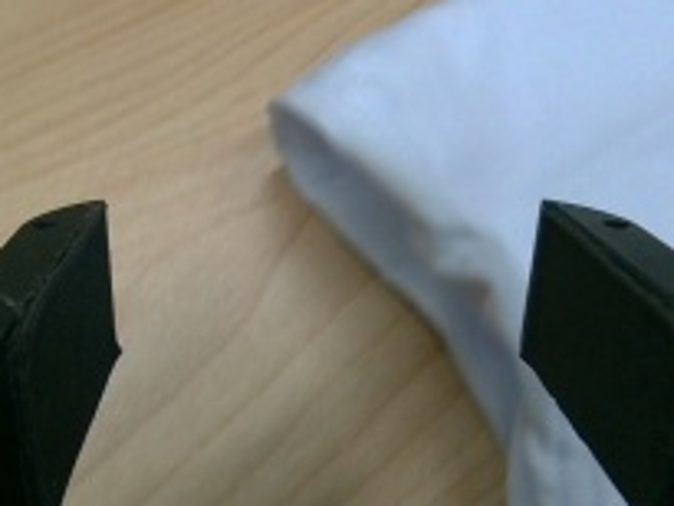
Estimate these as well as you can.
The segment joining the surface at (373,501) and the shirt at (586,152) has a length of 3.5 in.
The shirt at (586,152) sits 6.4 in from the camera.
In camera coordinates, the surface at (373,501) has a depth of 5.1 in.
The surface at (218,37) appears at a camera distance of 7.1 in.
Comparing how far the surface at (218,156) and the surface at (573,228) are from the camera, the farther is the surface at (218,156).
A string stretched from the surface at (218,37) to the surface at (218,156) would measure 1.5 in.
Of the two, the surface at (389,455) and the surface at (27,346), the one nearest the camera is the surface at (27,346).
